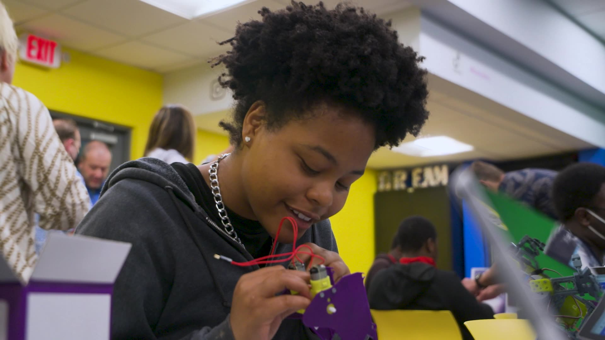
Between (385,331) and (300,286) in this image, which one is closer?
(300,286)

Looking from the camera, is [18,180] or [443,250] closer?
[18,180]

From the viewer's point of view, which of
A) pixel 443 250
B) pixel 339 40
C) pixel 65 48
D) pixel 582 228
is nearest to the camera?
pixel 339 40

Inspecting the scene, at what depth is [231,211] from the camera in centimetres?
112

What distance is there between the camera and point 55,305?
1.36 feet

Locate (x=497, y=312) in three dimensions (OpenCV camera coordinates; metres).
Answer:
(1.00, 0.73, 2.87)

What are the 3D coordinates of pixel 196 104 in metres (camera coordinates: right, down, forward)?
(-1.01, -0.62, 5.32)

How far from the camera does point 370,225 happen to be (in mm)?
8414

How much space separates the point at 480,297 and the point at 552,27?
402 centimetres

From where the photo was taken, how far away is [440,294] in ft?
8.92

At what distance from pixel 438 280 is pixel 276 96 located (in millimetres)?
1993

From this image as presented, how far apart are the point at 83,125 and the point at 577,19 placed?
4.89 meters

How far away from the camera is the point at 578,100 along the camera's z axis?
6.64 meters

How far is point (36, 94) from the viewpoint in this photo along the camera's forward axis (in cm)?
453

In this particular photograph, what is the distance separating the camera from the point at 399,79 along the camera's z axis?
3.46ft

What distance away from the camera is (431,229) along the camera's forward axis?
358 centimetres

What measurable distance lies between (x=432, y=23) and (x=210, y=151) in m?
2.72

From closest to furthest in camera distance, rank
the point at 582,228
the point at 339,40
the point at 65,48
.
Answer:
the point at 339,40 → the point at 582,228 → the point at 65,48

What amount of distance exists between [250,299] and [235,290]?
0.13 ft

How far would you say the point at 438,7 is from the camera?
13.8ft

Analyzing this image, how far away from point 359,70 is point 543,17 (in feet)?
16.1

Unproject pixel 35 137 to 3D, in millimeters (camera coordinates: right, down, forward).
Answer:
(-644, -78, 1346)

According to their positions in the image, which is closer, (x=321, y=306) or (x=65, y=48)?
(x=321, y=306)
